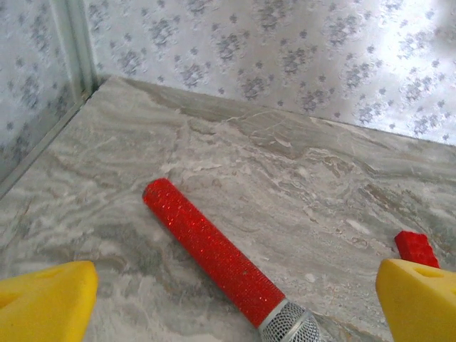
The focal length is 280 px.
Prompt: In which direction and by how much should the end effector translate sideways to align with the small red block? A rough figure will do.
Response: 22 centimetres right or so.

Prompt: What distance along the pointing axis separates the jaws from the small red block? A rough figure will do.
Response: 20 centimetres from the fingertips.

